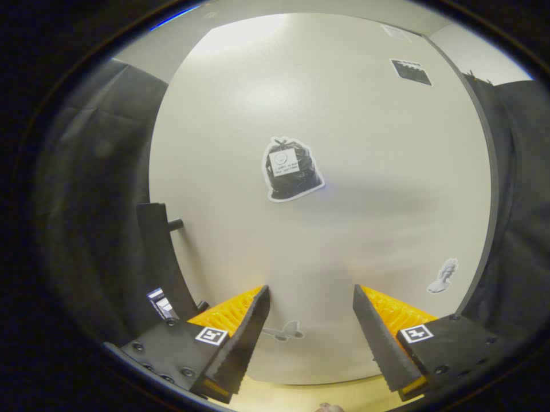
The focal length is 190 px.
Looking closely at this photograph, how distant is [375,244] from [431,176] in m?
0.082

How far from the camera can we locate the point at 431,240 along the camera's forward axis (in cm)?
11.6

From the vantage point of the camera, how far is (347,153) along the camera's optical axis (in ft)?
0.412

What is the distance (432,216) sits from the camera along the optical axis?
0.375ft

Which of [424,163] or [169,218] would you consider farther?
[169,218]

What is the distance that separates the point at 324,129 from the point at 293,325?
0.675 ft

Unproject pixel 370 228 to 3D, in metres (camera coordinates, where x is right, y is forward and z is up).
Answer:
(0.071, 0.127, -0.020)

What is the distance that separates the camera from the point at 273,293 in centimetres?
15.0

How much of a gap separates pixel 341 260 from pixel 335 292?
36 millimetres

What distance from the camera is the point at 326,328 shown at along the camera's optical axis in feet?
0.475

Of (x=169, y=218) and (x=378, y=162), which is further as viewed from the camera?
(x=169, y=218)

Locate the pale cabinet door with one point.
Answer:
(322, 171)

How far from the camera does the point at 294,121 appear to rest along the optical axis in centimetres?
13.1

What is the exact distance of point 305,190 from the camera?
0.441ft

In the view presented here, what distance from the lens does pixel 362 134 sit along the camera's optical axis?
12.2cm

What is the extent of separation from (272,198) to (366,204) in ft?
0.232

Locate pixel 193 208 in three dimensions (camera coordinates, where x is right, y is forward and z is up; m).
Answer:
(-0.073, 0.157, -0.002)
